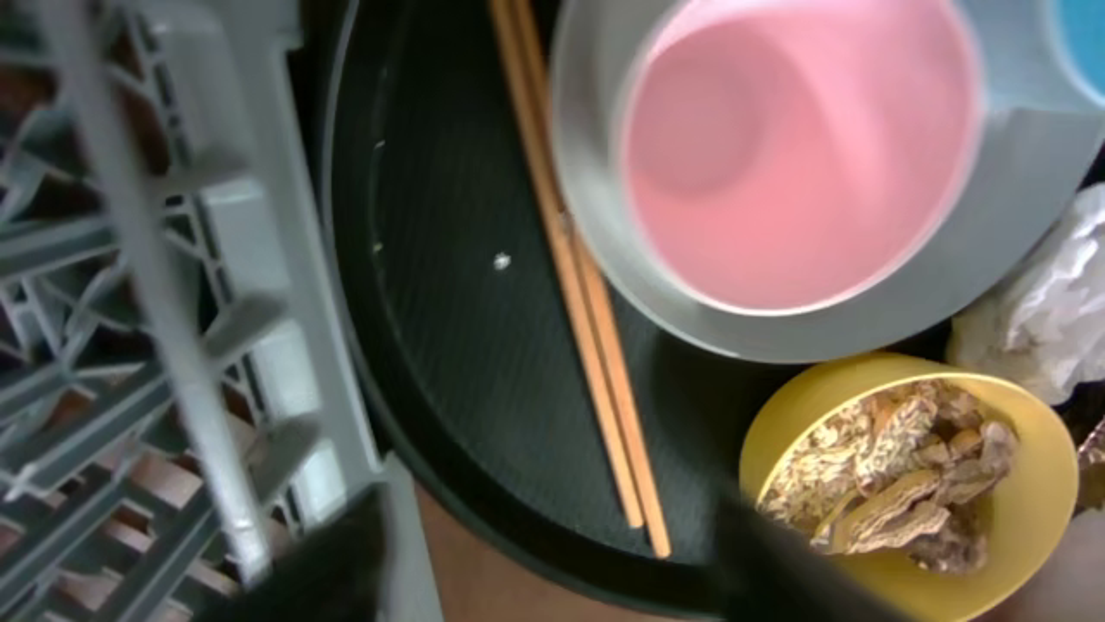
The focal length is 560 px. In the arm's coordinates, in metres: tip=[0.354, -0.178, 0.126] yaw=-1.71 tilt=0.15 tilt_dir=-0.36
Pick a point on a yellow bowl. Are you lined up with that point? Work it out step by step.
Yellow bowl: at (1033, 495)
Going straight down, the gripper lands at: (540, 296)
Gap right in the picture ≈ 0.190 m
Gap up in the picture ≈ -0.067 m
Picture right, in the arm's axes = (cos(yaw), sin(yaw)) = (cos(-1.71), sin(-1.71)) = (-0.139, -0.990)
Picture up, in the arm's axes = (-sin(yaw), cos(yaw)) = (0.990, -0.139)
Move = gap right × picture right + gap up × picture up = 0.190 × (-0.139, -0.990) + (-0.067) × (0.990, -0.139) = (-0.093, -0.179) m
New position = tip + move = (0.354, -0.178) + (-0.093, -0.179) = (0.261, -0.357) m
Length of the move = √((-0.093)² + (-0.179)²) = 0.202 m
Lined up (within 0.02 m)? 0.202 ≥ 0.02, so no
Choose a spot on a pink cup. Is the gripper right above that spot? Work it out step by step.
Pink cup: at (800, 132)
Going straight down, the gripper lands at: (540, 296)
Gap right in the picture ≈ 0.082 m
Gap up in the picture ≈ 0.063 m
Picture right, in the arm's axes = (cos(yaw), sin(yaw)) = (cos(-1.71), sin(-1.71)) = (-0.139, -0.990)
Picture up, in the arm's axes = (-sin(yaw), cos(yaw)) = (0.990, -0.139)
Move = gap right × picture right + gap up × picture up = 0.082 × (-0.139, -0.990) + 0.063 × (0.990, -0.139) = (0.051, -0.090) m
New position = tip + move = (0.354, -0.178) + (0.051, -0.090) = (0.405, -0.268) m
Length of the move = √(0.051² + (-0.090)²) = 0.103 m
Lined up (within 0.02 m)? 0.103 ≥ 0.02, so no
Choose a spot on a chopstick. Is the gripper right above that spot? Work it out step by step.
Chopstick: at (515, 31)
Going straight down, the gripper lands at: (540, 296)
Gap right in the picture ≈ -0.009 m
Gap up in the picture ≈ 0.094 m
Picture right, in the arm's axes = (cos(yaw), sin(yaw)) = (cos(-1.71), sin(-1.71)) = (-0.139, -0.990)
Picture up, in the arm's axes = (-sin(yaw), cos(yaw)) = (0.990, -0.139)
Move = gap right × picture right + gap up × picture up = -0.009 × (-0.139, -0.990) + 0.094 × (0.990, -0.139) = (0.094, -0.004) m
New position = tip + move = (0.354, -0.178) + (0.094, -0.004) = (0.448, -0.182) m
Length of the move = √(0.094² + (-0.004)²) = 0.094 m
Lined up (within 0.02 m)? 0.094 ≥ 0.02, so no
